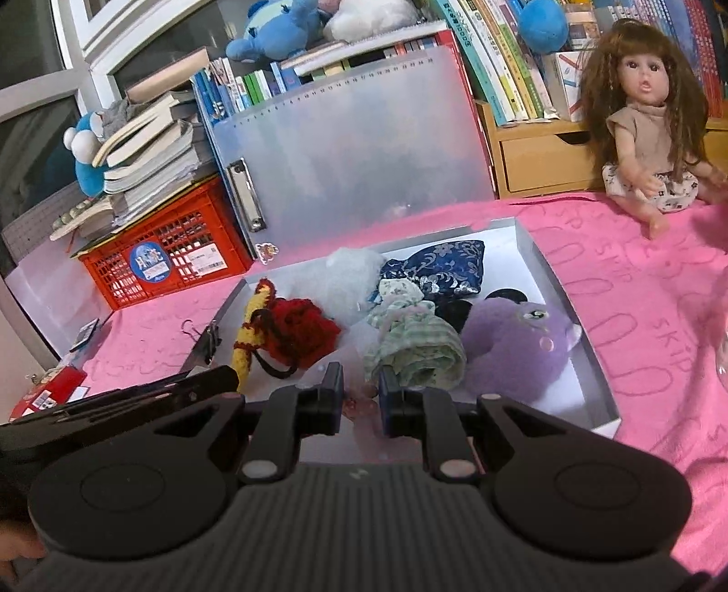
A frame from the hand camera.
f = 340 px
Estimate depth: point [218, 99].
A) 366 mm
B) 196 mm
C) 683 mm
A) 366 mm
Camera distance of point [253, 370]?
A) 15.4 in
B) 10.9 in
B) 10.9 in
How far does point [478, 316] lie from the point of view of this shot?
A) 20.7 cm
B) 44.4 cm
A) 20.7 cm
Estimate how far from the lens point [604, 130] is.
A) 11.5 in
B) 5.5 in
A) 11.5 in
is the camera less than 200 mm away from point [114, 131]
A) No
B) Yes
A) No
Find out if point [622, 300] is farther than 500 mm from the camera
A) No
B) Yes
A) No
